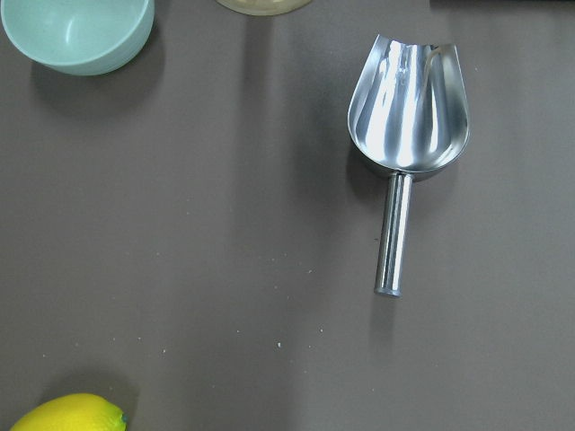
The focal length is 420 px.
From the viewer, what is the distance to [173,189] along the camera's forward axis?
37.9 centimetres

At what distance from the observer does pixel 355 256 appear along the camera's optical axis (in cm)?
35.8

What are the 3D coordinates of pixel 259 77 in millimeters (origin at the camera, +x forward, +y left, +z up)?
(395, 28, 130)

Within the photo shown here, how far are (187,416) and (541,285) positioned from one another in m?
0.312

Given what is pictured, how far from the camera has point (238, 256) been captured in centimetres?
36.4

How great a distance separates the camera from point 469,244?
1.159 feet

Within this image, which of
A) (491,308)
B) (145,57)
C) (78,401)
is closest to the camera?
(78,401)

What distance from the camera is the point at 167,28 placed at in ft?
1.353

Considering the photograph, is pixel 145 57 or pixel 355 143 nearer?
pixel 355 143

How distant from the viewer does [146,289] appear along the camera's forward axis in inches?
14.31

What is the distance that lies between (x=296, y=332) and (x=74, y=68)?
0.975 ft

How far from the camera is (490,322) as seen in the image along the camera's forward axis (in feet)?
1.116

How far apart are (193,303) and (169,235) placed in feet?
0.212

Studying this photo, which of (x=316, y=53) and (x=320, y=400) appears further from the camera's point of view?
(x=316, y=53)

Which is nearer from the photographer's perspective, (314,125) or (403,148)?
(403,148)

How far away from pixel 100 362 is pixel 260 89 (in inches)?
11.11

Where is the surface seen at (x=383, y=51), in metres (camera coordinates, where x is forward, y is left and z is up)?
(0.368, -0.084, 0.144)

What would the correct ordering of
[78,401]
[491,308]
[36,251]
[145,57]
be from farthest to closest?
1. [145,57]
2. [36,251]
3. [491,308]
4. [78,401]

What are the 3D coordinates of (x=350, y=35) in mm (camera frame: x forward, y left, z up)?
(398, -60, 171)

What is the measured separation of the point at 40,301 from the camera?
1.205 ft

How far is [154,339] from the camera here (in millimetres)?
355

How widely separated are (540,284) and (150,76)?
39.7cm

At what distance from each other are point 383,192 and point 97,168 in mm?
264
